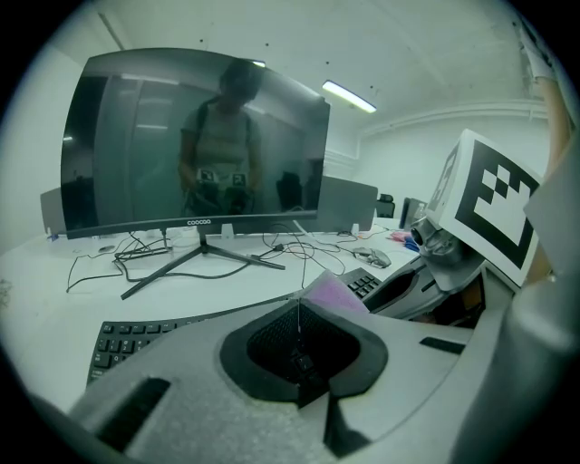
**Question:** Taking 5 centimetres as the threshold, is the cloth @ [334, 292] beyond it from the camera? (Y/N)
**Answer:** Y

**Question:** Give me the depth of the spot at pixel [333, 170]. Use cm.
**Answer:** roughly 356.2 centimetres

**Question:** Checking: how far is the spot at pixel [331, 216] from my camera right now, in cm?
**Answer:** roughly 57.7 centimetres

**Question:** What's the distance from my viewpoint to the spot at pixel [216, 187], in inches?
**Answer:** roughly 9.2 inches

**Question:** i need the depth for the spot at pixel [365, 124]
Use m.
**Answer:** roughly 2.917 metres

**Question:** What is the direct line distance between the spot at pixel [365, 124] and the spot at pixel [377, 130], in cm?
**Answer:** roughly 44.3 centimetres

